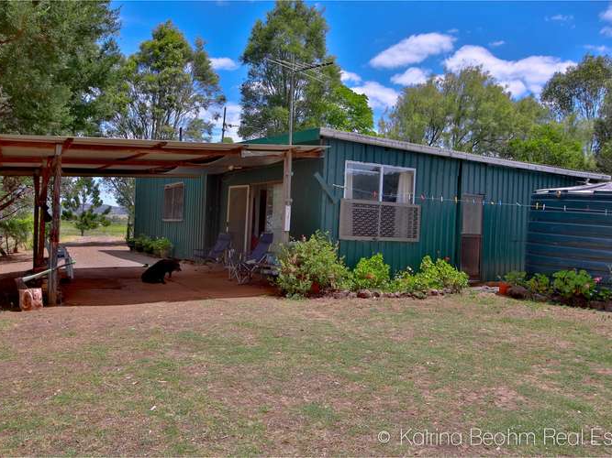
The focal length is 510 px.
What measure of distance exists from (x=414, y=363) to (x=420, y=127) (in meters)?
23.1

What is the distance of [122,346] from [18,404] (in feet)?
4.70

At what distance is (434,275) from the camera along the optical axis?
28.7 ft

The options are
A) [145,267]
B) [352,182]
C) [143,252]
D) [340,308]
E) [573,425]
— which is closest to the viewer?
[573,425]

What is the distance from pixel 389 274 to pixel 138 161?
494 cm

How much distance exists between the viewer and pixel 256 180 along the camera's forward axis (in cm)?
1052

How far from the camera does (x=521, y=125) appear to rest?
26.2m

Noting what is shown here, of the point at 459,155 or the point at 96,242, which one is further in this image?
the point at 96,242

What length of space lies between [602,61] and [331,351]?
1454 inches

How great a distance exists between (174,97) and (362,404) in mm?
23489

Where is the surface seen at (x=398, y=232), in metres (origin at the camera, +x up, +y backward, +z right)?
(-0.06, -9.28, 1.69)

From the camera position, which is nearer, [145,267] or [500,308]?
[500,308]

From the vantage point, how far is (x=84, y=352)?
468 centimetres

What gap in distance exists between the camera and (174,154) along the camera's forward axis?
8065 millimetres

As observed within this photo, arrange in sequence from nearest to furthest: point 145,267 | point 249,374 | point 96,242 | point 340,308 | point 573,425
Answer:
1. point 573,425
2. point 249,374
3. point 340,308
4. point 145,267
5. point 96,242

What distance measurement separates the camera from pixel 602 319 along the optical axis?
710 centimetres

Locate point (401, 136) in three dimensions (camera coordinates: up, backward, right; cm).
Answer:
(498, -2716, 509)

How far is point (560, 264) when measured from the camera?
28.3 ft

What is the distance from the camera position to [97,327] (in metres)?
5.65

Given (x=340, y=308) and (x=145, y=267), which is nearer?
(x=340, y=308)

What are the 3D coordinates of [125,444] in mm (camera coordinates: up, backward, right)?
(-1246, -2921, -1043)

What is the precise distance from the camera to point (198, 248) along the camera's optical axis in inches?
504

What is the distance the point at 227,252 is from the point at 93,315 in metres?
4.90
